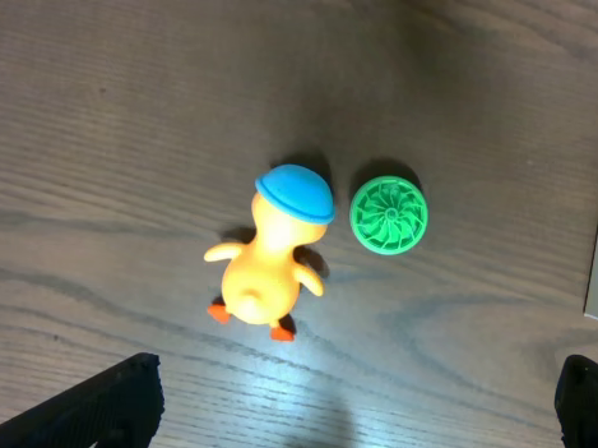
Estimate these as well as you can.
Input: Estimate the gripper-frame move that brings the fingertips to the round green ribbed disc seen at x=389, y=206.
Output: right by 2.4 centimeters / down by 3.3 centimeters / forward by 18.0 centimeters
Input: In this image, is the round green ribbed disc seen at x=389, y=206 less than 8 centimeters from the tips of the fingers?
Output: no
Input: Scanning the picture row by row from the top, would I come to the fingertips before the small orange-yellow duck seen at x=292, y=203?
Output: no
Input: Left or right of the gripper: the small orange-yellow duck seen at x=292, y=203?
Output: left
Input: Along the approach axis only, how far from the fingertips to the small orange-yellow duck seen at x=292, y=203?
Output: 15.9 centimeters
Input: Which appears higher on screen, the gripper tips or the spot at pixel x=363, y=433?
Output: the gripper tips
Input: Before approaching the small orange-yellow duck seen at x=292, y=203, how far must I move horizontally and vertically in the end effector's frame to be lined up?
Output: left by 3.6 centimeters / down by 2.2 centimeters
